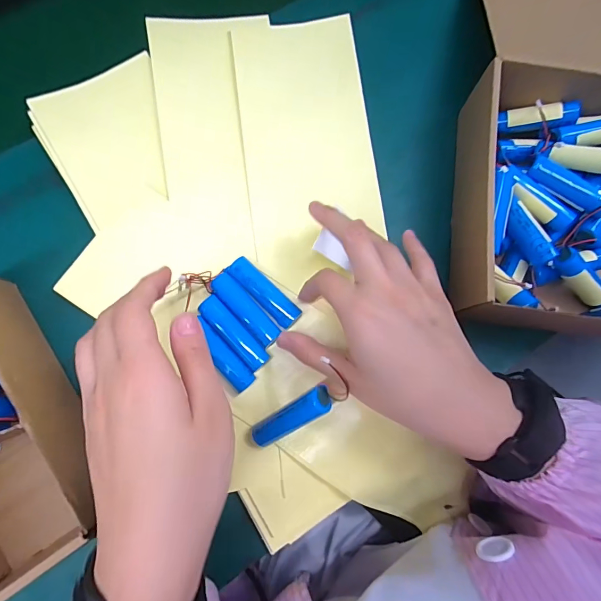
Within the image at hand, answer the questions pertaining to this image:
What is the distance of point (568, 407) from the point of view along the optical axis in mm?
244

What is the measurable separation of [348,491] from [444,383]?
0.417 ft

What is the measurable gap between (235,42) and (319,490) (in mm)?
386

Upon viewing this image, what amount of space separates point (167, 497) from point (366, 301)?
0.480ft

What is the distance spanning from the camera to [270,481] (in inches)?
11.20

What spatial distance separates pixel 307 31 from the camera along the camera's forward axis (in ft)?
1.133

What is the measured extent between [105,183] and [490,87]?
1.027 feet

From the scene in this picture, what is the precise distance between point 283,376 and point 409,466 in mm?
119

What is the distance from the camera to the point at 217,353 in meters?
0.284

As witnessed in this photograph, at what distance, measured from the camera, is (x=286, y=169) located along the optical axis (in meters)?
0.328

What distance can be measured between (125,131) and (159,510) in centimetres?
29.4

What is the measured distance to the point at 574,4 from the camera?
0.478 m

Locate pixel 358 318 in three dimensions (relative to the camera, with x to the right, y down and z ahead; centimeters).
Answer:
(3.5, 1.1, 22.9)

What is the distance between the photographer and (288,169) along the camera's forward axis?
0.328 metres

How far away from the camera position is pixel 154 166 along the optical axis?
1.041 feet

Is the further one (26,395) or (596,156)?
(596,156)

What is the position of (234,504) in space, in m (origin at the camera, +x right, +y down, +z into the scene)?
(-0.049, 0.152, 0.281)

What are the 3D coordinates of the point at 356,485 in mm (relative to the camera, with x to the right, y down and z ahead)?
(42, 140, 286)

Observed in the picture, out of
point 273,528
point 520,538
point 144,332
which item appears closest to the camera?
point 144,332

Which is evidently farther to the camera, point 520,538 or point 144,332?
point 520,538

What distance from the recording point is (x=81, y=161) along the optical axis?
0.313m

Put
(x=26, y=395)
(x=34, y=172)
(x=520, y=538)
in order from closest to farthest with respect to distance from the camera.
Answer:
(x=520, y=538) → (x=26, y=395) → (x=34, y=172)
